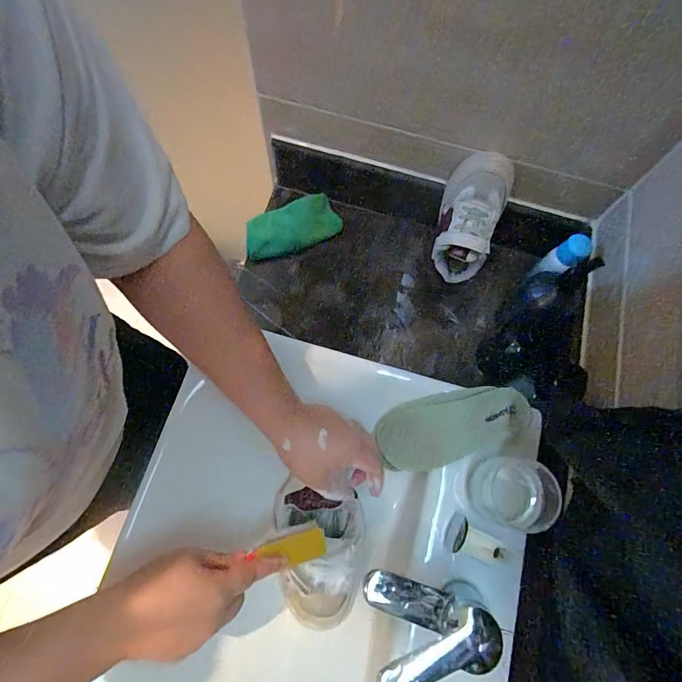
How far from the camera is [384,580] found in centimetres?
39.3

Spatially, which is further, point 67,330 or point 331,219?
point 331,219

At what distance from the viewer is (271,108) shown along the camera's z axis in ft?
1.93

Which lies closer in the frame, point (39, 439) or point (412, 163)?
point (39, 439)

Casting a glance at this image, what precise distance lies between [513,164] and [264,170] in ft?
1.31

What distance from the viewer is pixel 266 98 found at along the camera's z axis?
0.57m

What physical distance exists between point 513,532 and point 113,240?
460 millimetres

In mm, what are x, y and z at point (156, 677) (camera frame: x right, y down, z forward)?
(-199, 363, 443)

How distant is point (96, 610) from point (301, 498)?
0.759 ft

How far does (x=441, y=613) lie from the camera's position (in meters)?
0.38

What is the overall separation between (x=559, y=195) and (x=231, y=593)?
659mm

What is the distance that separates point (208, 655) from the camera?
467mm

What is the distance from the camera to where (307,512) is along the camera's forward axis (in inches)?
20.02

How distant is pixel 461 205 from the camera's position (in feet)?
1.96

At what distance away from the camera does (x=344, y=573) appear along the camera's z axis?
49.4cm

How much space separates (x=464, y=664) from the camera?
32.7 centimetres

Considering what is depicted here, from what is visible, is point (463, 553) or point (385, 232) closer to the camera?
point (463, 553)

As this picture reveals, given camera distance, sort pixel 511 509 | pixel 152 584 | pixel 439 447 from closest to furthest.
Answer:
pixel 152 584, pixel 511 509, pixel 439 447

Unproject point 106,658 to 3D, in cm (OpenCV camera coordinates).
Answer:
(-18.7, 25.3, 32.7)

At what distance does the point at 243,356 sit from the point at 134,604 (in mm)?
230

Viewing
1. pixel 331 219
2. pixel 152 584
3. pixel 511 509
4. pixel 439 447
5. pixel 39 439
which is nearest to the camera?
pixel 39 439

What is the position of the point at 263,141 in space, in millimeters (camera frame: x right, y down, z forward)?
(-124, -320, 659)

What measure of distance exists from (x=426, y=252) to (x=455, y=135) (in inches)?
6.62
